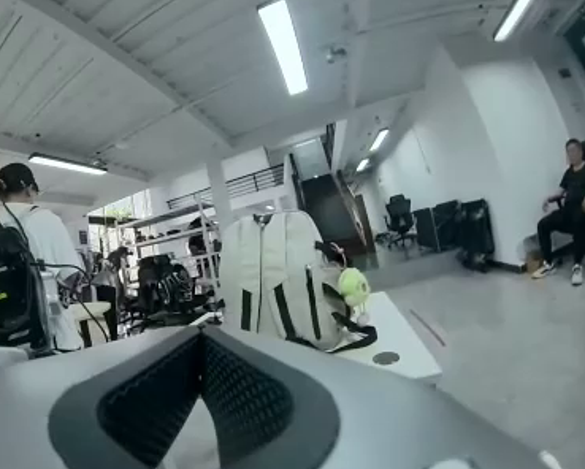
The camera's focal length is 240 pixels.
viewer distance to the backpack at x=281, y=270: 2.1 feet
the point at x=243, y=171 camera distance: 16.5 feet
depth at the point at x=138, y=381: 0.2 feet
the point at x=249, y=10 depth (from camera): 4.9 feet
